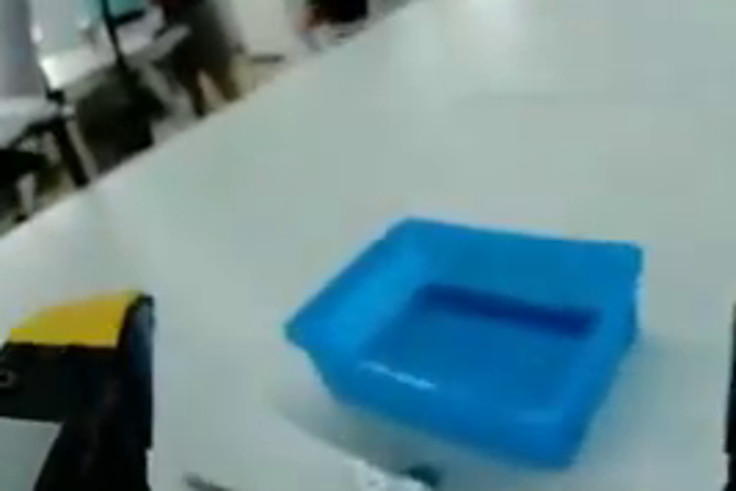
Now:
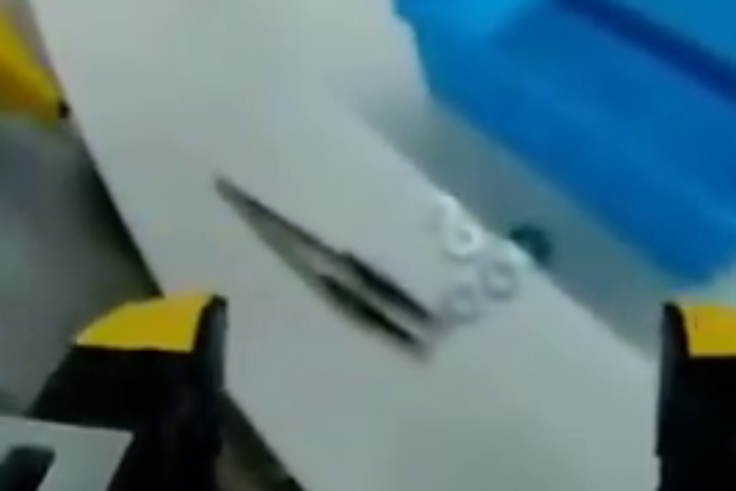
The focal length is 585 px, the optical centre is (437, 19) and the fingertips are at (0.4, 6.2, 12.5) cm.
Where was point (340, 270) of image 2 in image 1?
out of view
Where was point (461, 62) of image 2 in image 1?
[349, 367]
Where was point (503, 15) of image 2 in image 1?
[374, 323]
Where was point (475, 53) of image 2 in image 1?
[358, 358]
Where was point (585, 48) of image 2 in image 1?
[444, 331]
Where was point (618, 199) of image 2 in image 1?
[476, 432]
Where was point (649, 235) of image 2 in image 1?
[515, 449]
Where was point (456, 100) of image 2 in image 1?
[352, 396]
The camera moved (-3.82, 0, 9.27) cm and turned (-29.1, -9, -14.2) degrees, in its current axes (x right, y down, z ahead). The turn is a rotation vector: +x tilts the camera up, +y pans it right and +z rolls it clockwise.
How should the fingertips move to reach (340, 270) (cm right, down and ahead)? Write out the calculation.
In image 1: out of view, so can't triangulate
Depth by eye ≈ 20.4 cm
Right of the camera ≈ -3.6 cm
Down from the camera ≈ 9.4 cm
From the fingertips = (right, down, depth) − fingertips = (-3.6, 9.4, 20.4) − (0.4, 6.2, 12.5) = (-4.0, 3.2, 7.9) cm
Between the fingers? no
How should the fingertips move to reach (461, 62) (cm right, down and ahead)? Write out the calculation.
In image 1: (349, 367)
Lens distortion: too large to triangulate
Depth by eye ≈ 23.4 cm
Right of the camera = (x − centre x) × depth / focal length = (461 − 437) × 23.4 / 585 = 1.0 cm
Down from the camera = (y − centre y) × depth / focal length = (62 − 19) × 23.4 / 585 = 1.7 cm
From the fingertips = (right, down, depth) − fingertips = (1.0, 1.7, 23.4) − (0.4, 6.2, 12.5) = (0.6, -4.5, 10.9) cm
Between the fingers? no
